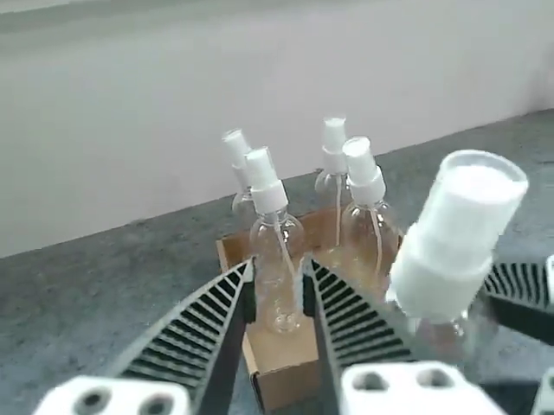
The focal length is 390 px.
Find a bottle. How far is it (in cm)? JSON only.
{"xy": [278, 238], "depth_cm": 27.0}
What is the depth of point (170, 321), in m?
0.097
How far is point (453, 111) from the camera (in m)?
0.545
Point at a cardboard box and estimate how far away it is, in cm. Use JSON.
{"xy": [283, 378], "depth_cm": 24.1}
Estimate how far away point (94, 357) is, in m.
0.313
